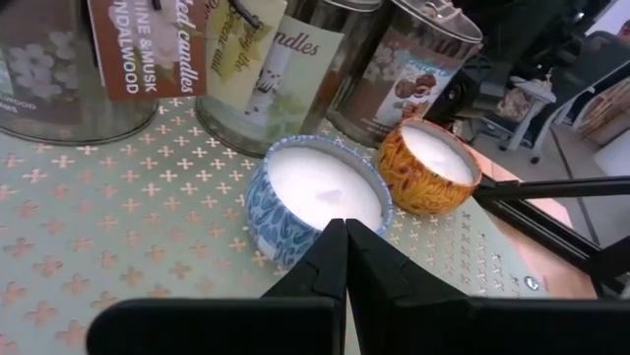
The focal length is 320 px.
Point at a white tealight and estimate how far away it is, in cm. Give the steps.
Location: (431, 151)
Endpoints: (401, 127), (471, 183)
Size in the image = sqrt((471 - 401)**2 + (183 - 127)**2) = 90 px
Physical size ~ 5.6 cm
Distance = focal length * physical size / size in the image = 320 * 5.6 / 90 = 19.9 cm
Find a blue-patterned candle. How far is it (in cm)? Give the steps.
Location: (316, 185)
Endpoints: (247, 216), (375, 171)
Size in the image = sqrt((375 - 247)**2 + (216 - 171)**2) = 136 px
Physical size ~ 6.5 cm
Distance = focal length * physical size / size in the image = 320 * 6.5 / 136 = 15.3 cm
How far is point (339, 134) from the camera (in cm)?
23.9
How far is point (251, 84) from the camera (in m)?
0.139
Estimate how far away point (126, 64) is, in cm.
10.9
